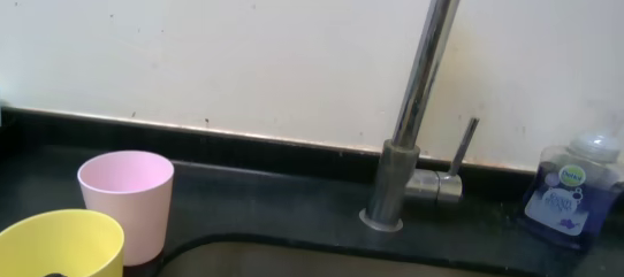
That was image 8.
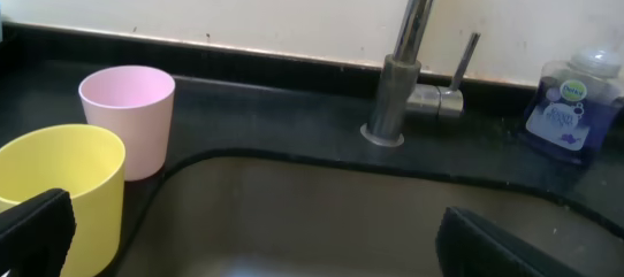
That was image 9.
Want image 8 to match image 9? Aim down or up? Down.
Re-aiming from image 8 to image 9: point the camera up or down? Down.
